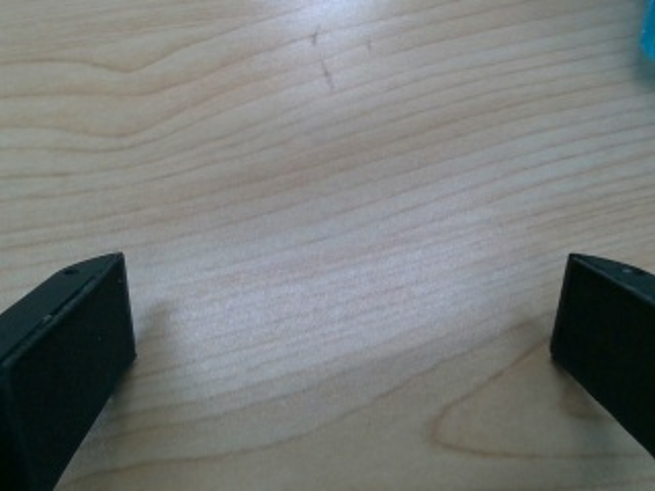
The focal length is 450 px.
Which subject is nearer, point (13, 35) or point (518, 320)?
point (518, 320)

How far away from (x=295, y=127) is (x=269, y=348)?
0.063 meters

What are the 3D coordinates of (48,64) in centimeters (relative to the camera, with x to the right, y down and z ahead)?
(-8.8, -5.7, 13.4)

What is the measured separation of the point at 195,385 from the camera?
96 millimetres

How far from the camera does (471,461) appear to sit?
9.2 centimetres

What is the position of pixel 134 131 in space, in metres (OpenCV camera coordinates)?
(-0.056, -0.033, 0.124)

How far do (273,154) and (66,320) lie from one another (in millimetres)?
72

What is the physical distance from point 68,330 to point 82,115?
0.276 ft

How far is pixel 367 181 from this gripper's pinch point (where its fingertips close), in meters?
0.027

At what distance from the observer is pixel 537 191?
4.74 inches

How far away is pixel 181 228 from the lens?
11.2cm

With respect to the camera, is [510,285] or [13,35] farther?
[13,35]

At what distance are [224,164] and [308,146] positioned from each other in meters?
0.024

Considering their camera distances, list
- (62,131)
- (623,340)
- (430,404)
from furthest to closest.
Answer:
1. (62,131)
2. (430,404)
3. (623,340)

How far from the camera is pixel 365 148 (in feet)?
0.408

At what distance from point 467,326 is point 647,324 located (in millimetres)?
39

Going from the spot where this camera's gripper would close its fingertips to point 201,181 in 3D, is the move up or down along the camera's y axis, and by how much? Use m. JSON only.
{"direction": "up", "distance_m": 0.025}

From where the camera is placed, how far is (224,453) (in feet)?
0.299

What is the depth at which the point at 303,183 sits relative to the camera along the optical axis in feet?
0.391

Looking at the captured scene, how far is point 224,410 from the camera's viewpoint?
0.095 m

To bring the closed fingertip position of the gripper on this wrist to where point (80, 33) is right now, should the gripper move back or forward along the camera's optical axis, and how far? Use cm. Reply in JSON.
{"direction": "forward", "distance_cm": 2.6}

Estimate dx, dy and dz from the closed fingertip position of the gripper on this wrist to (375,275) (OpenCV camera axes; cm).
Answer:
(0.9, 0.0, -0.5)

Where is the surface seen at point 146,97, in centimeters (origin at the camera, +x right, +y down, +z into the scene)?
(-5.4, -4.5, 13.0)

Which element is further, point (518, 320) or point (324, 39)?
point (324, 39)

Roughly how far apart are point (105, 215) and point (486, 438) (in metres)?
0.105

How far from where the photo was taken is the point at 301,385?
3.84 inches

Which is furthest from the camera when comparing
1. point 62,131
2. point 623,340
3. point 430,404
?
point 62,131
